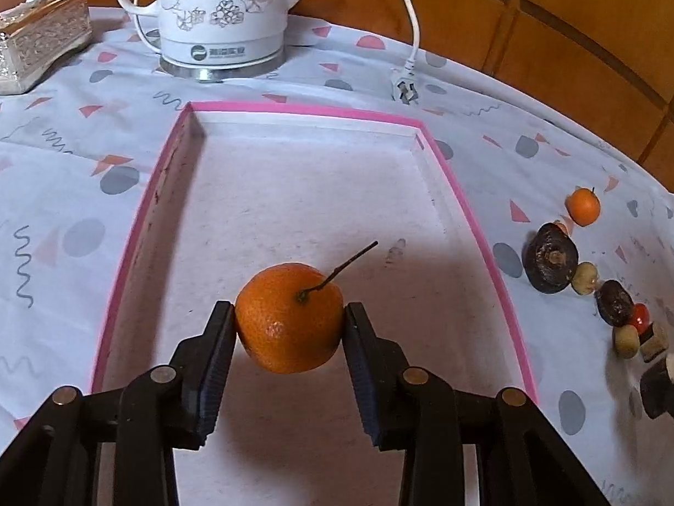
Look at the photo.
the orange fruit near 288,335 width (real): 1.4 inches
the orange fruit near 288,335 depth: 3.9 inches
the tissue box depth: 11.1 inches
